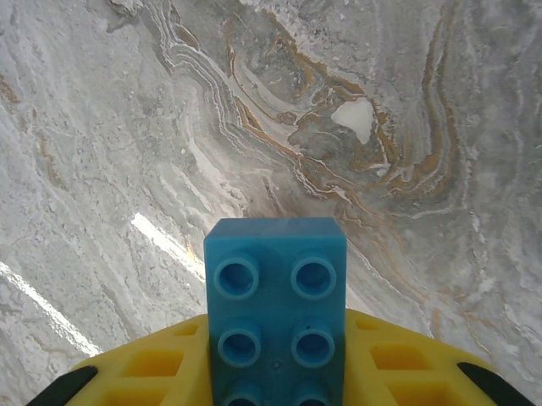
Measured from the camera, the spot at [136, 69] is 6.7 inches away.
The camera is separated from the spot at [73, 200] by 7.3 inches.
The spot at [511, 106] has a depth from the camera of 5.9 inches.
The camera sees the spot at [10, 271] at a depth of 7.8 inches.
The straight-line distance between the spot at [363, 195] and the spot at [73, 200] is 6.3 inches.
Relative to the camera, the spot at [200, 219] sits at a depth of 7.0 inches.
